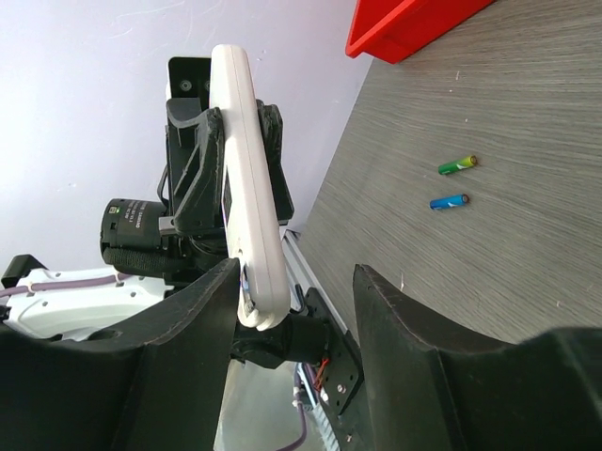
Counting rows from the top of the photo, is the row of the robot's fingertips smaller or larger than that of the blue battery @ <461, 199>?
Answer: larger
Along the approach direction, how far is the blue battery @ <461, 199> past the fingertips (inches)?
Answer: 6.3 in
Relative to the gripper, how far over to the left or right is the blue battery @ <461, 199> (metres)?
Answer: right: 0.152 m
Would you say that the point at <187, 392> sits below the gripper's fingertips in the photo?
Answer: yes
